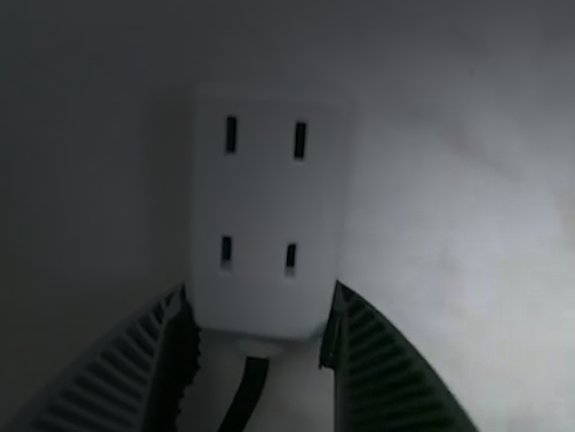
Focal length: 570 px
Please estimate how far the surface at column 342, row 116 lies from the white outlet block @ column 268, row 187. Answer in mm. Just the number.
18

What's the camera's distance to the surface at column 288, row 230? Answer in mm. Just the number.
104

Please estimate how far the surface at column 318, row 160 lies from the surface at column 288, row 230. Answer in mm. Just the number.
14

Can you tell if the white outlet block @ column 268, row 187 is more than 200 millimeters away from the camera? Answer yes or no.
No

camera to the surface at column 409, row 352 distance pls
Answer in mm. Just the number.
102

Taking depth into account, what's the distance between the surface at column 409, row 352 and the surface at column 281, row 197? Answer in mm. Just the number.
35

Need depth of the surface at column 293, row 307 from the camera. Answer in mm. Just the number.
109

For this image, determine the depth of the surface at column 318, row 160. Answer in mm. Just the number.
99

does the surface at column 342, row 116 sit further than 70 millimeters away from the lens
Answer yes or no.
Yes

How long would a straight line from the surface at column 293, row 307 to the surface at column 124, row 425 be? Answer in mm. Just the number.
38

